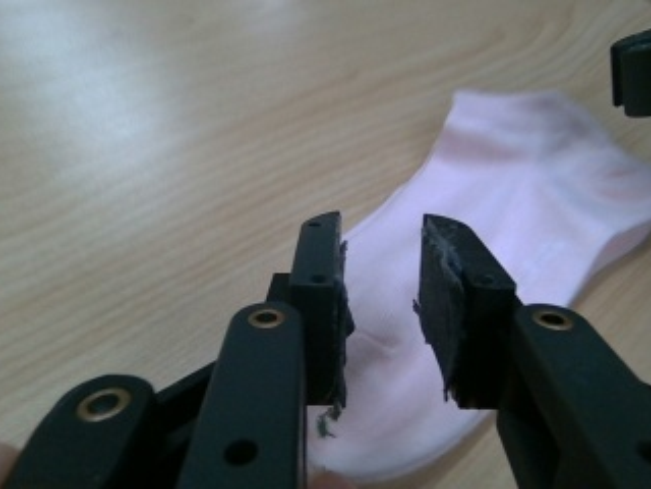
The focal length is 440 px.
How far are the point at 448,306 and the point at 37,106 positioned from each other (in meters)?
0.20

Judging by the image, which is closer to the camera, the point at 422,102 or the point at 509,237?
the point at 509,237

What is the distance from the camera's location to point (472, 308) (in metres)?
0.08

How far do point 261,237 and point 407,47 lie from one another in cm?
18.3

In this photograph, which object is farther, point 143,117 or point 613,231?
point 143,117

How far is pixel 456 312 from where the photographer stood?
80 mm

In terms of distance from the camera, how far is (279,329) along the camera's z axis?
2.74 inches

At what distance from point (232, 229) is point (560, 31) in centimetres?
31.2

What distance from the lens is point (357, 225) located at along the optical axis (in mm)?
171

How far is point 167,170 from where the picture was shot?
17.8 cm

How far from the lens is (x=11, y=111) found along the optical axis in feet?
0.62

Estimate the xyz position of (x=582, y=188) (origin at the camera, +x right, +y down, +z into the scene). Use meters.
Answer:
(0.116, -0.025, 0.195)

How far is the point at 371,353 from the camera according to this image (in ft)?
0.40

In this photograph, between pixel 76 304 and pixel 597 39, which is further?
pixel 597 39

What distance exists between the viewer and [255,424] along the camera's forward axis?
5.2 centimetres

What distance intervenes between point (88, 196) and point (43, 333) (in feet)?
0.18

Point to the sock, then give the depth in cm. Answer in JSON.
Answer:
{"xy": [527, 192], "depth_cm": 18.8}

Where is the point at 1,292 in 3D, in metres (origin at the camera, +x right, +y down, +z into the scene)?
(-0.098, 0.015, 0.135)
